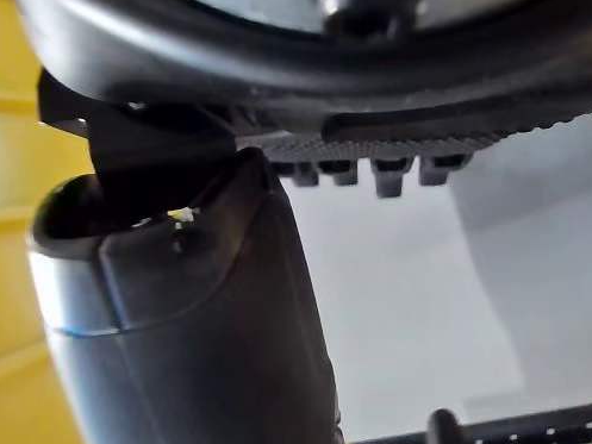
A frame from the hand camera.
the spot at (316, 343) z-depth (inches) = 2.8
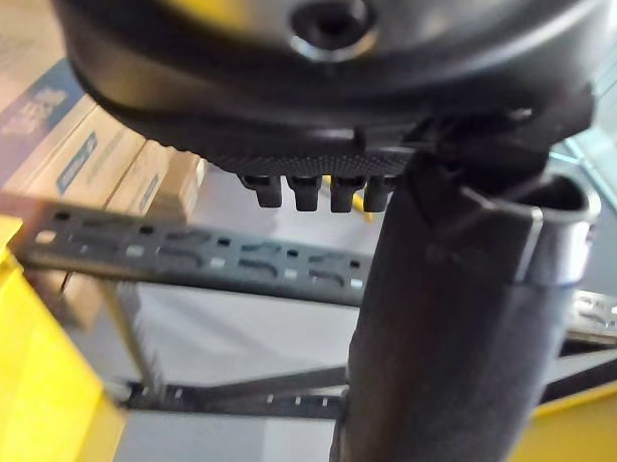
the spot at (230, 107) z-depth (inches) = 1.9
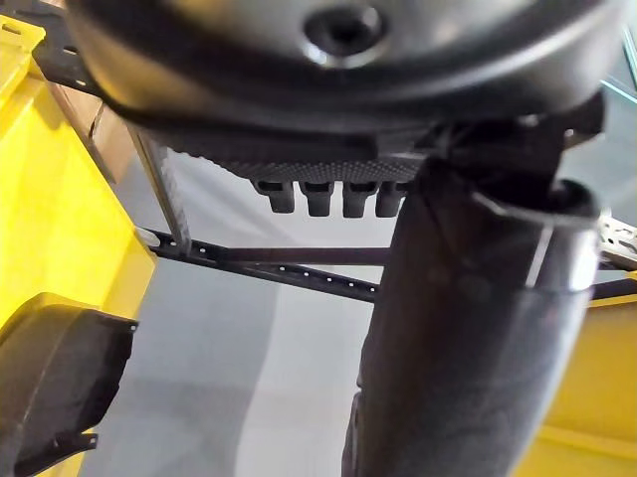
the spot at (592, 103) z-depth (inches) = 2.0
